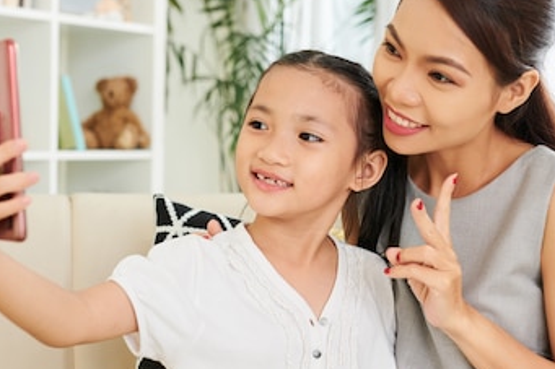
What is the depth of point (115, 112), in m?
3.51
